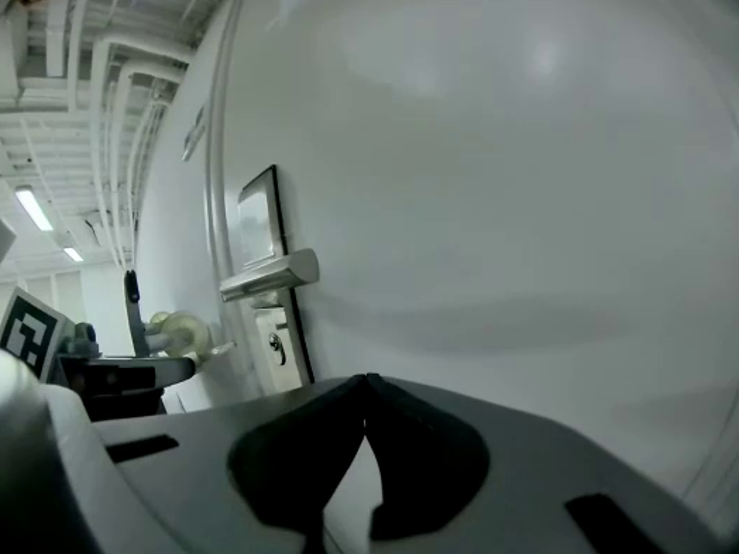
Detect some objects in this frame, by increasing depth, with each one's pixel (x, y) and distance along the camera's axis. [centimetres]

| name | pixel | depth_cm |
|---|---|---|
| silver door handle | [299, 268] | 11.9 |
| white tape roll | [189, 334] | 41.0 |

